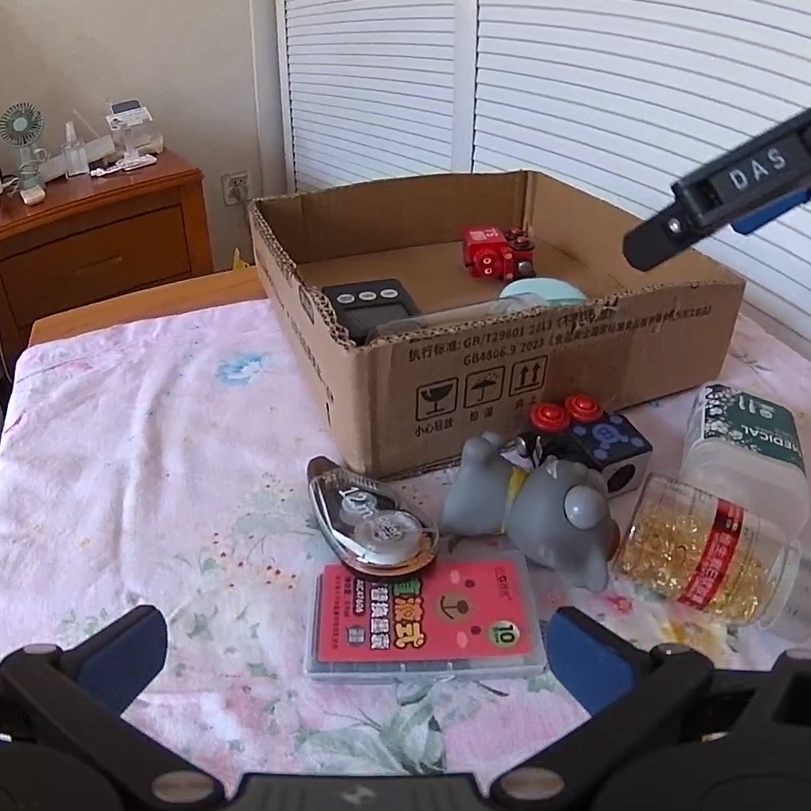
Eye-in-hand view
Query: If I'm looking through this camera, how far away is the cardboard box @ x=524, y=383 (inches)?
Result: 10.7in
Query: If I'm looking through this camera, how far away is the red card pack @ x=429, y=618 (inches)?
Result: 8.5in
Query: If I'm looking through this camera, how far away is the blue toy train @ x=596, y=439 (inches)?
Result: 10.2in
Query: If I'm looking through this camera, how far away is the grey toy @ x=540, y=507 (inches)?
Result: 8.5in
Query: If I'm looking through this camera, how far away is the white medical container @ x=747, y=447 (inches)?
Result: 9.1in
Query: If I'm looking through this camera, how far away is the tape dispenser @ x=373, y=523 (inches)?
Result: 9.3in
